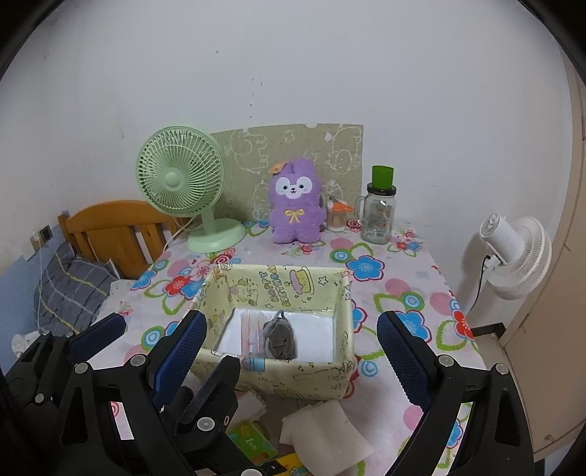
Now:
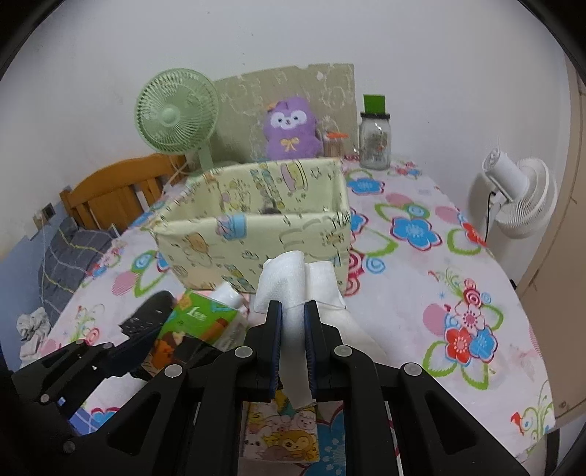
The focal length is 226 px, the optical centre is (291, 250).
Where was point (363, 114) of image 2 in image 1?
[369, 188]
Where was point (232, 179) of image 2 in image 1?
[241, 278]
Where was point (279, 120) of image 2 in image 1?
[284, 187]
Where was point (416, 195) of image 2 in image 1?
[414, 280]
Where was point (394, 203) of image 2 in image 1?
[392, 292]
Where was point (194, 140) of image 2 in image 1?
[198, 205]
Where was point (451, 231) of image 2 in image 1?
[442, 324]
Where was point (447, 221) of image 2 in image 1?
[440, 311]
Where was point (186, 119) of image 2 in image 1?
[190, 184]
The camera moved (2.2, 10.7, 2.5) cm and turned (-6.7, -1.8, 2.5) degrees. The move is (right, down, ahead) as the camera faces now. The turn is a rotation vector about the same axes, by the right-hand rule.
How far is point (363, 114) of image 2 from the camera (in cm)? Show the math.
Match in image 1: (369, 188)
Lens distortion: too large to triangulate
Depth ≈ 43.5 cm
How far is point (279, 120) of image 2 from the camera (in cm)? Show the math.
Match in image 1: (284, 187)
Lens distortion: too large to triangulate
Depth ≈ 49.6 cm
